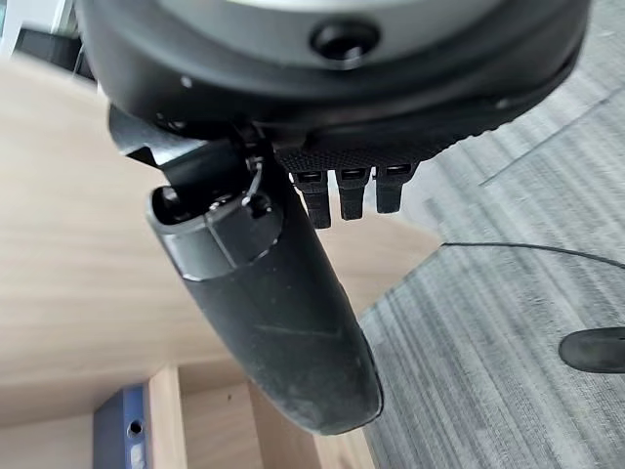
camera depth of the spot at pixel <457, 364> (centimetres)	62.7
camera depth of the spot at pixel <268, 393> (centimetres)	8.6
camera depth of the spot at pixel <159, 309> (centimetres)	33.9
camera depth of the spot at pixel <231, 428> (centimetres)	64.9
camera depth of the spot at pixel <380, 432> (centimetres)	73.3
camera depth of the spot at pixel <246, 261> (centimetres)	6.6
